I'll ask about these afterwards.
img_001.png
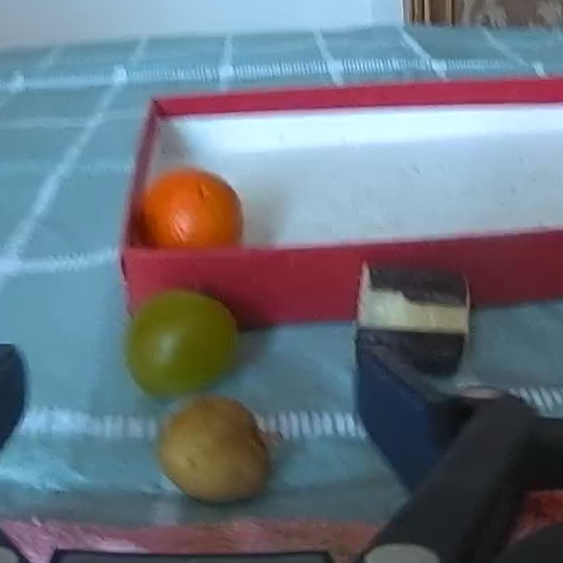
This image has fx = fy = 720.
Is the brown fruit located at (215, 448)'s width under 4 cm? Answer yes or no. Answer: yes
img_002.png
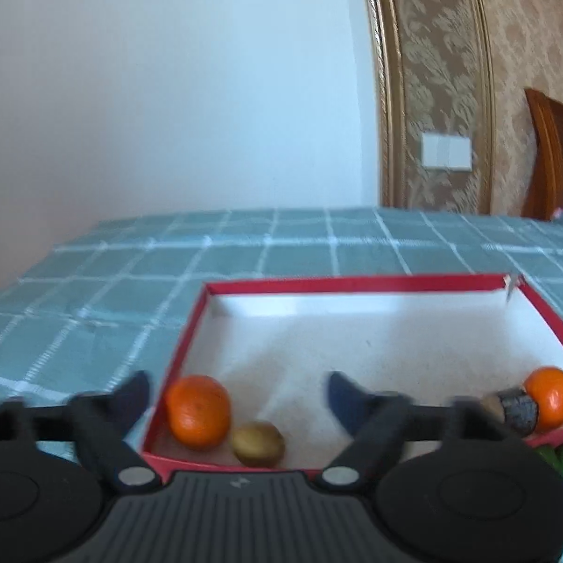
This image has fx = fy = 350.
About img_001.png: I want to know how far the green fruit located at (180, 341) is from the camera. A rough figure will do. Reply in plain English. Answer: The range from the camera to the green fruit located at (180, 341) is 21 cm.
